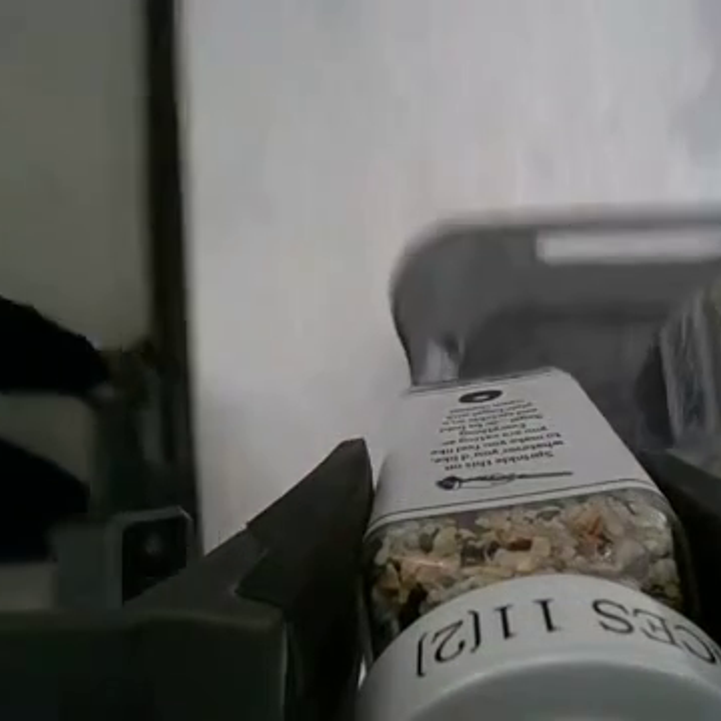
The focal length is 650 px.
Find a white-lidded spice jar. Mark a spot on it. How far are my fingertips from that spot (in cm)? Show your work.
Where the fingertips would meet: at (515, 475), depth ≈ 10.9 cm
White-lidded spice jar: at (515, 489), depth ≈ 8.8 cm
Forward = object depth - fingertip depth = 8.8 - 10.9 = -2.1 cm
Right of the fingertips ≈ -0.2 cm
Down from the fingertips ≈ -0.2 cm
Total distance = sqrt(forward^2 + right^2 + down^2) = sqrt((-2.1)^2 + (-0.2)^2 + (-0.2)^2) = 2.1 cm
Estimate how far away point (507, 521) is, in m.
0.08
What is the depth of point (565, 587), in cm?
7.3
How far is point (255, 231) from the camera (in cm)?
29.3
